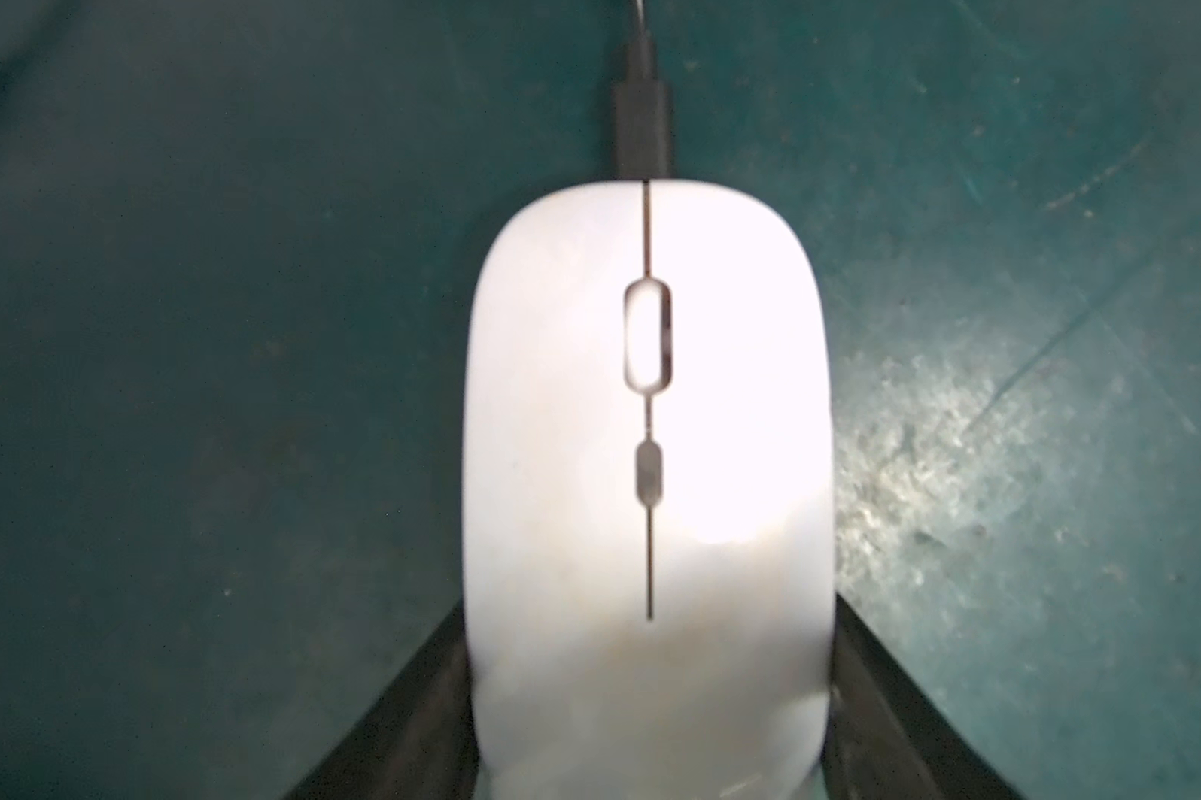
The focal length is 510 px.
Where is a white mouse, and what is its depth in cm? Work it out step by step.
Pixel: (564, 325)
Edges: (463, 490), (831, 490)
Apparent span = 831 − 463 = 368 px
Real span ≈ 5.9 cm
Depth = focal length × real span ÷ apparent span = 510 × 5.9 ÷ 368 = 8.2 cm
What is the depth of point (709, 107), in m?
0.093
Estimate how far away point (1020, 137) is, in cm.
9.2
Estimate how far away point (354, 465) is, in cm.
9.6
